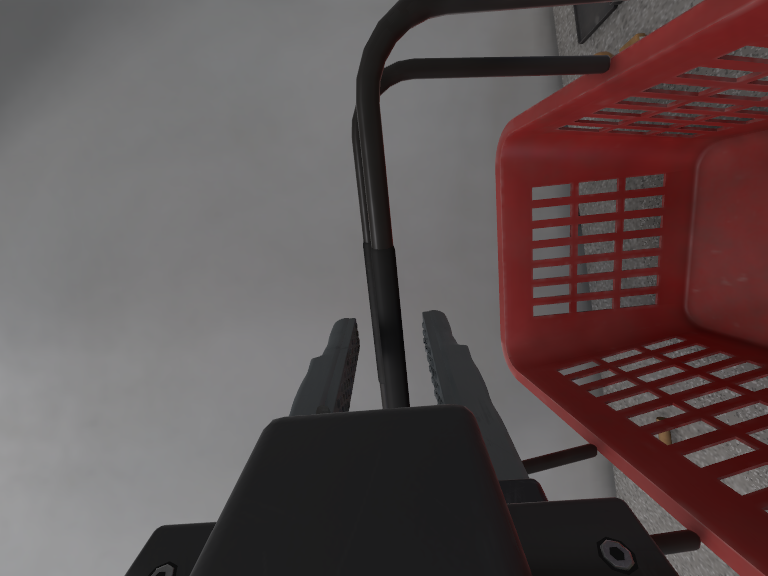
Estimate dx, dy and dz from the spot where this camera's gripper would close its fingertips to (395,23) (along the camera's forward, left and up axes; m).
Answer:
(-0.038, -0.001, 0.125)

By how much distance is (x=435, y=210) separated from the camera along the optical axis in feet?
1.831

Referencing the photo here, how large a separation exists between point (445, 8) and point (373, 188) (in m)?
0.075

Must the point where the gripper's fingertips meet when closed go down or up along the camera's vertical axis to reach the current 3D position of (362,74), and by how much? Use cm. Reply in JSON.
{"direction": "up", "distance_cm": 10.7}

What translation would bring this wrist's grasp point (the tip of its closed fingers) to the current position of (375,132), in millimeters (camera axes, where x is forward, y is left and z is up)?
(-31, 7, 86)

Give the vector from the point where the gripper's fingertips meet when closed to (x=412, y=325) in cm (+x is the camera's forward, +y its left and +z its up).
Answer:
(38.3, -4.5, -4.2)

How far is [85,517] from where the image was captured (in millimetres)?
493

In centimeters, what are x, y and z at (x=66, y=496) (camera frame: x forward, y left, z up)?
(49.0, 47.5, -31.2)

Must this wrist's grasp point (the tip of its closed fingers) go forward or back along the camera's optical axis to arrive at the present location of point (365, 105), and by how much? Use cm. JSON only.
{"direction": "back", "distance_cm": 3.3}

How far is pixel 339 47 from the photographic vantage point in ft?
1.792

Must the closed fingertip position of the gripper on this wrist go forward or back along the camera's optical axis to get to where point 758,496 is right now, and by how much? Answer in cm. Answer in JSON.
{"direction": "forward", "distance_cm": 3.5}

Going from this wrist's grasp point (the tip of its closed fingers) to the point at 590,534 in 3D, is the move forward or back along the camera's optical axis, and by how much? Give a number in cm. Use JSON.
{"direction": "back", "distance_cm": 11.8}

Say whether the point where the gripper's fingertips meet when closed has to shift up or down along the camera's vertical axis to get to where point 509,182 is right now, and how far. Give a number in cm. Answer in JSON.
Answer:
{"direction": "up", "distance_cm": 14.4}

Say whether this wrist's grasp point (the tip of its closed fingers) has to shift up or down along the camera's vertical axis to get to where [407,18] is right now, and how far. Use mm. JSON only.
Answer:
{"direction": "up", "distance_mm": 127}

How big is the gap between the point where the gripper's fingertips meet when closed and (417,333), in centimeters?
39.1

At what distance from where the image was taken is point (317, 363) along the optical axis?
0.125 m

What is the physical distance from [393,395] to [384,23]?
160mm

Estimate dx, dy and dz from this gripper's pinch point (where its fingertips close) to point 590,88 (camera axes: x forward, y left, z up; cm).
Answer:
(7.0, -14.6, 16.6)

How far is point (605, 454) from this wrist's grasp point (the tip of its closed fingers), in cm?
23.6
